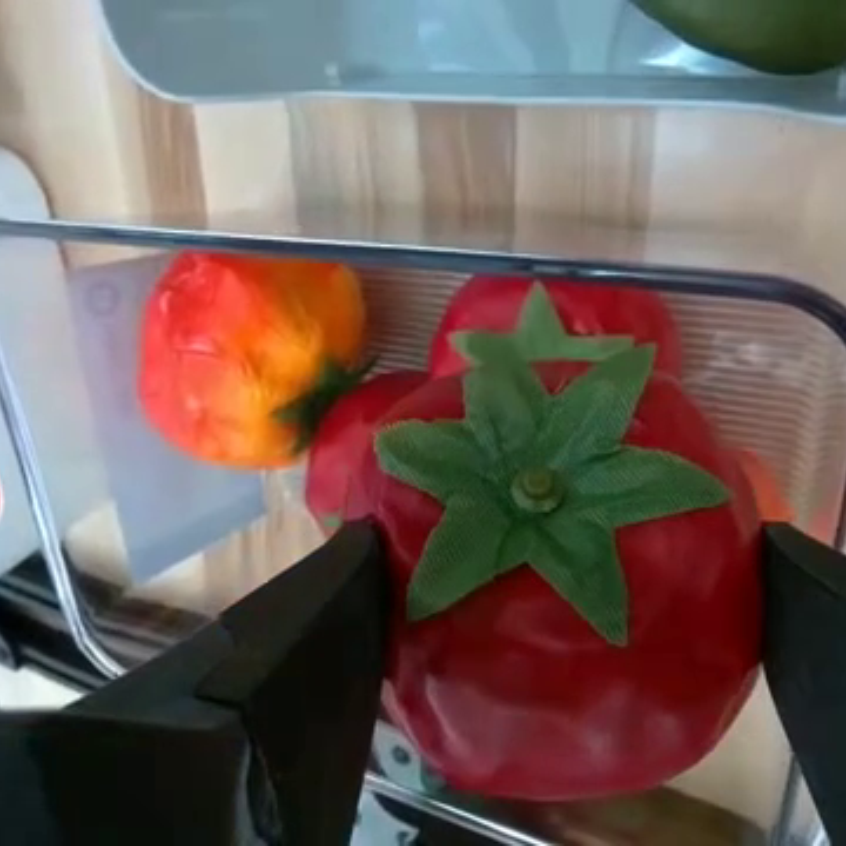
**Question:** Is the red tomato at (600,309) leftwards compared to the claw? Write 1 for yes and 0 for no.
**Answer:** 0

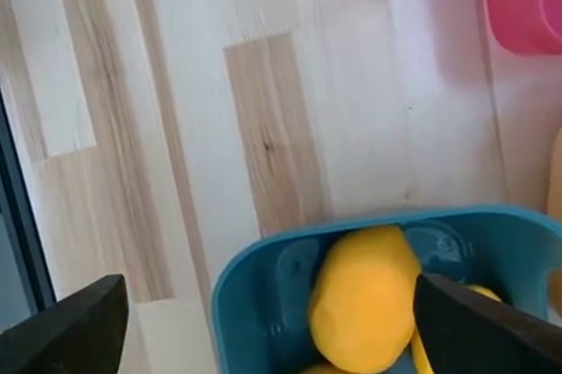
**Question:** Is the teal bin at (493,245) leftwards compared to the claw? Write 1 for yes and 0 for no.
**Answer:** 0

